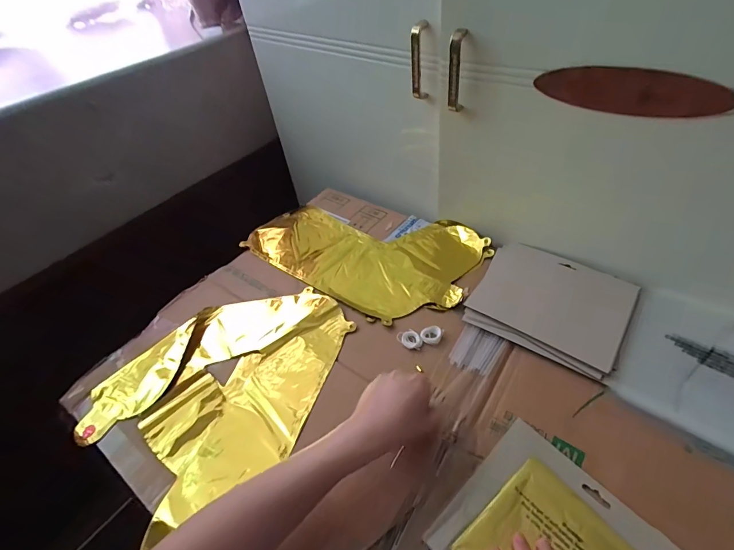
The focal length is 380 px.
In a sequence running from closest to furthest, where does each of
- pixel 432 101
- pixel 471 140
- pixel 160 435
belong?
pixel 160 435 < pixel 432 101 < pixel 471 140

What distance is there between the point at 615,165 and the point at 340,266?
19.19 inches

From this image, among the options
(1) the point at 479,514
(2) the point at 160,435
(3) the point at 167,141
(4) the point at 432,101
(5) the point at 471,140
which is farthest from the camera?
(3) the point at 167,141

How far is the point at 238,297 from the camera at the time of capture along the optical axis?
0.61m

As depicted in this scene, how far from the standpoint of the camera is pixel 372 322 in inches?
21.97

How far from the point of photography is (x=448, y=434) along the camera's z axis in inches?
17.37

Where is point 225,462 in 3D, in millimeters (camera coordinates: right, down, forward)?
(-164, 218, 457)

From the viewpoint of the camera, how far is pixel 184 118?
0.94m

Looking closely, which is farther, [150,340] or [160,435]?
[150,340]

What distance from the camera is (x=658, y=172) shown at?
1.903 feet

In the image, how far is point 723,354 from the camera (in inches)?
18.72

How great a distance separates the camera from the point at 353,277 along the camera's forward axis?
0.63 metres

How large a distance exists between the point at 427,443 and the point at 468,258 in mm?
316

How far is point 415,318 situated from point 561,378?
0.20m

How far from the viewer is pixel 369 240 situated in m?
0.69

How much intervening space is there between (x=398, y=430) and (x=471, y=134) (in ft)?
1.60

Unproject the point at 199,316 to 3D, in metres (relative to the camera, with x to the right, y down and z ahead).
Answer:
(-0.258, 0.063, 0.597)

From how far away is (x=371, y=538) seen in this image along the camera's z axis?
39.1cm

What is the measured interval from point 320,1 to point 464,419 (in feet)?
5.42

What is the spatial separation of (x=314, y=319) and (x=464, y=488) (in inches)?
11.40

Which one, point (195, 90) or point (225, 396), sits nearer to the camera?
point (225, 396)

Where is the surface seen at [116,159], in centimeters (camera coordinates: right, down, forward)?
(-50.8, -23.5, 78.0)
